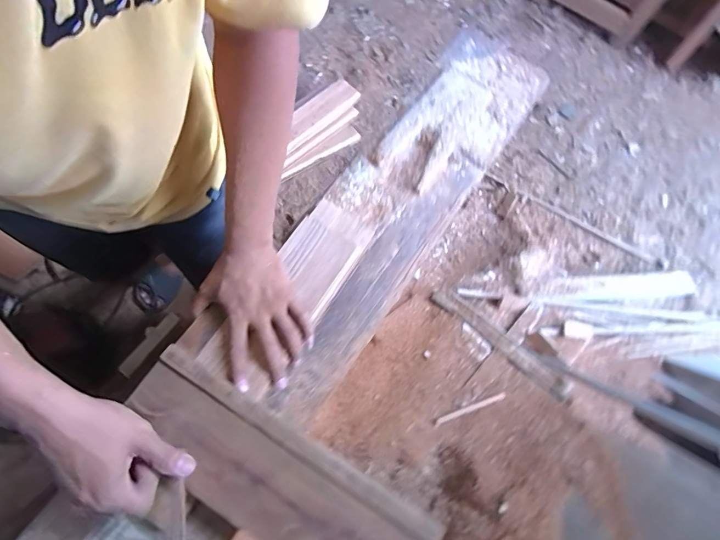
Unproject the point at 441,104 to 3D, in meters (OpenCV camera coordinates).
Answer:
(0.147, -0.298, 0.702)

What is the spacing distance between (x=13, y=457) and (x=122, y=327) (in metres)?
0.394

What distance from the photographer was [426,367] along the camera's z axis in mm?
996

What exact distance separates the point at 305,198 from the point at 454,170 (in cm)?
76.6

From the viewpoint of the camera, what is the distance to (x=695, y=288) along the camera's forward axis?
127.7cm

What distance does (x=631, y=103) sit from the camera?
5.172ft

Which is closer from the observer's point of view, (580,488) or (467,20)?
(580,488)

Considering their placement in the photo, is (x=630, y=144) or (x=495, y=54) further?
(x=630, y=144)

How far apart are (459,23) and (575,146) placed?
741 millimetres

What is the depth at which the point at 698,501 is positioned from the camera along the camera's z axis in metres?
0.681

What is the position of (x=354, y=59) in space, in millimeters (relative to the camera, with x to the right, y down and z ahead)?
(-21, -865, 1601)

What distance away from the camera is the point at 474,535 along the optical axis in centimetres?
81.4

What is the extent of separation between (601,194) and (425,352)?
38.50 inches

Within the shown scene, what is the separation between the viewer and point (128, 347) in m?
1.125

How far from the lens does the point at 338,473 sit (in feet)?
1.527

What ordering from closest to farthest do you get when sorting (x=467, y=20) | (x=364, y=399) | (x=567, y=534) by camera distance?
(x=567, y=534), (x=364, y=399), (x=467, y=20)

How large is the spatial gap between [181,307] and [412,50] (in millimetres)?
1366

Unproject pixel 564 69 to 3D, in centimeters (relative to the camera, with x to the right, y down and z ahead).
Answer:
(87.5, -85.9, 166.9)

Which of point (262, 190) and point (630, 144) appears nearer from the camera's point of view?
point (262, 190)

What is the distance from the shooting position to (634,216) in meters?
1.400

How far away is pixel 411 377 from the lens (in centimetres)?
99.7

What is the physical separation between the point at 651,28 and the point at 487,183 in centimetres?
102.4

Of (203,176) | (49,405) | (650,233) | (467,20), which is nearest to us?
(49,405)
